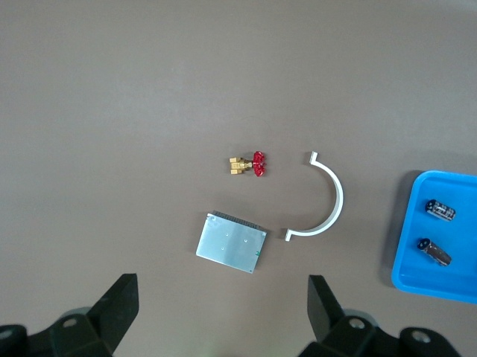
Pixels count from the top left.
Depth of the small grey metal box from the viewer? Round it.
~61cm.
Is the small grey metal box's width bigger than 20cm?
No.
